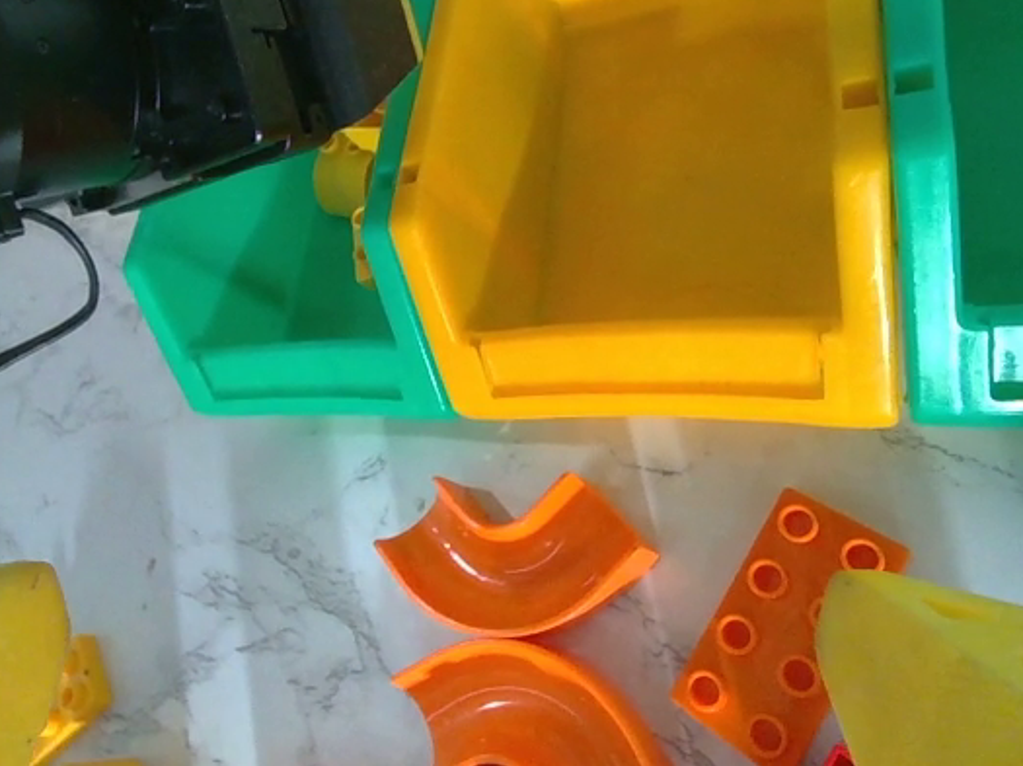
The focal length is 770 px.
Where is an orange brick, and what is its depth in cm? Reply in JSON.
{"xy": [753, 685], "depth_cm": 18.6}
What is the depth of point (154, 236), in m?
0.283
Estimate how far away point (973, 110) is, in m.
0.219
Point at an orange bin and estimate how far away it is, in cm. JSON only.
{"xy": [640, 219], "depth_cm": 26.2}
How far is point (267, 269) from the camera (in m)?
0.329
